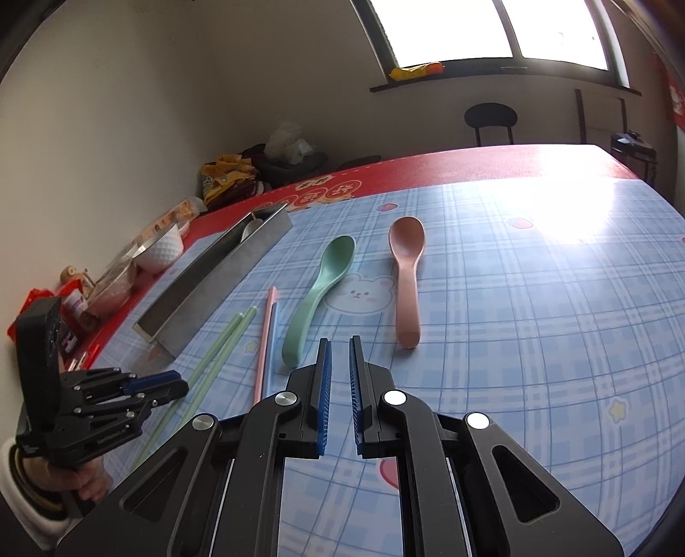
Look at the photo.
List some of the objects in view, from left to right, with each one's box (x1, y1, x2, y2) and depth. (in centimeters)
green straw: [131, 313, 244, 471], 24.1 cm
gray metal tray: [133, 204, 292, 357], 24.7 cm
white bowl: [133, 222, 184, 275], 49.9 cm
white bowl: [177, 219, 191, 238], 67.1 cm
green straw: [179, 306, 257, 428], 22.7 cm
pink straw: [253, 286, 277, 405], 27.3 cm
blue straw: [262, 301, 278, 398], 19.7 cm
clear plastic bag: [264, 122, 301, 159], 103.2 cm
green spoon: [282, 236, 355, 368], 26.4 cm
black chair: [336, 155, 382, 171], 113.2 cm
pink spoon: [389, 216, 425, 349], 24.9 cm
black chair: [464, 103, 518, 147], 84.2 cm

